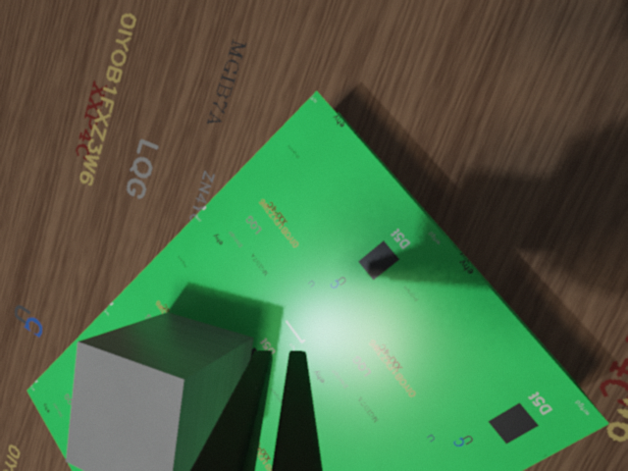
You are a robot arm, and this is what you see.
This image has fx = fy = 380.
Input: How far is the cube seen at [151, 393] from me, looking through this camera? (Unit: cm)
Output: 14.0 centimeters
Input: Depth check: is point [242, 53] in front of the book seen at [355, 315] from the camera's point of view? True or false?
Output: False
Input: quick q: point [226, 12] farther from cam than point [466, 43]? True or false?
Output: True
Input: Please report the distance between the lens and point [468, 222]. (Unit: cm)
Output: 18.2 centimeters
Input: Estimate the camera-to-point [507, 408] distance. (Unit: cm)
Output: 14.7 centimeters
